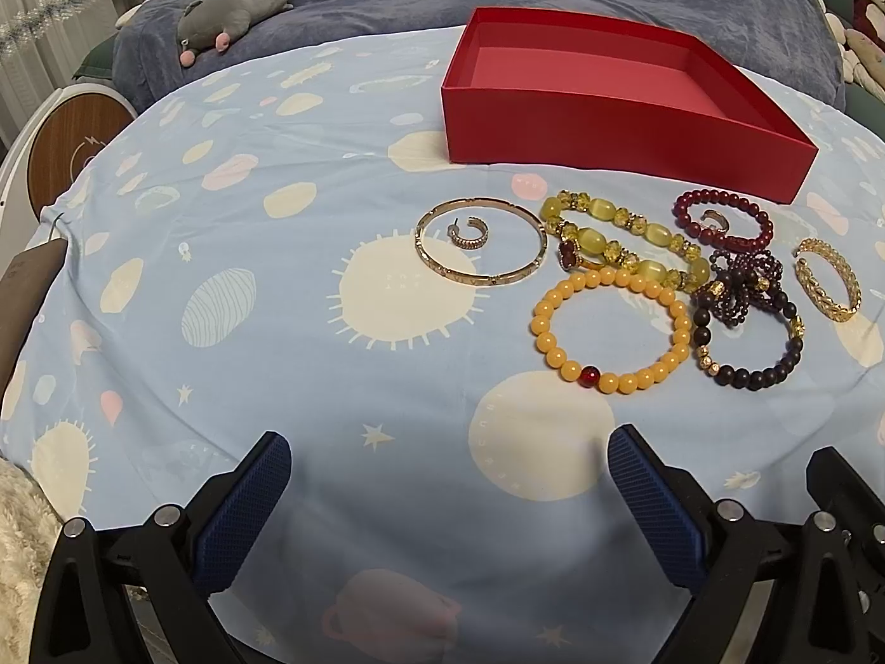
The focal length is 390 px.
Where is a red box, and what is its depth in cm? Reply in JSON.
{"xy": [542, 117], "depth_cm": 18.3}
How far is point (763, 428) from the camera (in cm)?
11.4
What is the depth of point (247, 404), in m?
0.141
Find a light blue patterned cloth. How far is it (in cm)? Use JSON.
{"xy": [451, 541], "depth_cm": 10.9}
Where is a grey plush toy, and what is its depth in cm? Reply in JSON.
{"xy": [218, 19], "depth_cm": 71.2}
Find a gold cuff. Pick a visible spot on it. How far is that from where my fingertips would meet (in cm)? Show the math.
Where the fingertips would meet: at (446, 419), depth ~ 13.1 cm
Gold cuff: at (525, 214), depth ~ 18.6 cm
Ahead = object depth - fingertip depth = 18.6 - 13.1 = 5.5 cm
Right of the fingertips ~ 3.9 cm
Down from the fingertips ~ -8.5 cm
Distance = sqrt(ahead**2 + right**2 + down**2) = sqrt(5.5**2 + 3.9**2 + (-8.5)**2) = 10.8 cm
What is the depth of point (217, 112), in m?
0.332
